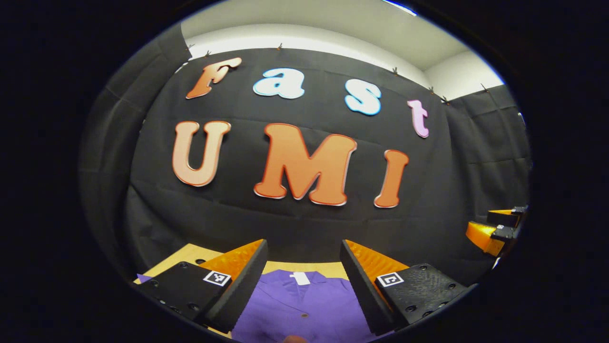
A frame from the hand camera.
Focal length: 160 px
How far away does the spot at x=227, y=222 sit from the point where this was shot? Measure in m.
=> 0.603 m from the camera.
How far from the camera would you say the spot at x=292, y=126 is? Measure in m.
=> It's about 0.616 m away.
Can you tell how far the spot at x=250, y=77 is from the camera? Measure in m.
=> The camera is 0.604 m from the spot at x=250, y=77.
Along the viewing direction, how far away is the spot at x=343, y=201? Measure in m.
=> 0.648 m.
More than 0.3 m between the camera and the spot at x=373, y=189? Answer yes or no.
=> Yes.
